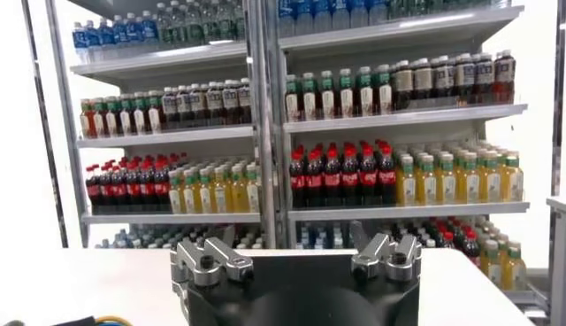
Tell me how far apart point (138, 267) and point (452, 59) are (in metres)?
1.216

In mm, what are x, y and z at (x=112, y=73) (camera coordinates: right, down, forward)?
(-852, -453, 1430)

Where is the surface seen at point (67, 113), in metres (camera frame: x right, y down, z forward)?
(-1.536, -0.369, 2.044)

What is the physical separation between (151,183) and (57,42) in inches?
55.91

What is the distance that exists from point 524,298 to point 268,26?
1.393 meters

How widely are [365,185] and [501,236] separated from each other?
1.798 ft

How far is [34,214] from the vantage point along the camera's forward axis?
2.232 metres

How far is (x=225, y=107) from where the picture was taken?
49.04 inches

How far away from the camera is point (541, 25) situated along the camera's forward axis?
134.5 cm

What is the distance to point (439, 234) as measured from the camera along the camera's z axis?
1.138m

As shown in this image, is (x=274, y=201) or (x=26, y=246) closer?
(x=274, y=201)

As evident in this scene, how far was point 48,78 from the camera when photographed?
202.3 cm

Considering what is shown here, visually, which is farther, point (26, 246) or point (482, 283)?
point (26, 246)

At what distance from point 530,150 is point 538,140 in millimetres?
56

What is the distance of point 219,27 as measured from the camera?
4.037 ft

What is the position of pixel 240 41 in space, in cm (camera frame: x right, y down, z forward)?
(-18.8, -51.8, 121.3)

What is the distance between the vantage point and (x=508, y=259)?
106.9 cm

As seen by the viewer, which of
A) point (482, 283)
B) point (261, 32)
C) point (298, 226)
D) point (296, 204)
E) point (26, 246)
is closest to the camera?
point (482, 283)

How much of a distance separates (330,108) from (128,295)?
2.989 ft

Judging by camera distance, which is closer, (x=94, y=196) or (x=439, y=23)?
(x=439, y=23)

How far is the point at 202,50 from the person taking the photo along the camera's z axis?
1219 millimetres

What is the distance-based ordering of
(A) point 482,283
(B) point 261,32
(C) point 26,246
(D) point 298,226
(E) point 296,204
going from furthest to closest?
1. (C) point 26,246
2. (D) point 298,226
3. (E) point 296,204
4. (B) point 261,32
5. (A) point 482,283

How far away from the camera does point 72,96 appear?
80.65 inches
